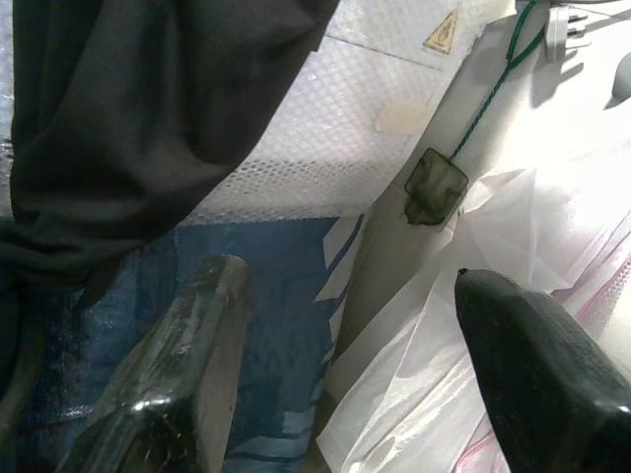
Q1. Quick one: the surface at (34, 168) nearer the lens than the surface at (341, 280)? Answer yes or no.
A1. Yes.

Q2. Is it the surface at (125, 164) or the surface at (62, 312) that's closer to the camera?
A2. I'd say the surface at (125, 164).

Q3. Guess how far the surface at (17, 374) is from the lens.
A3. It's roughly 19.9 centimeters from the lens.

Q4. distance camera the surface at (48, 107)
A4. Around 20.4 centimeters.

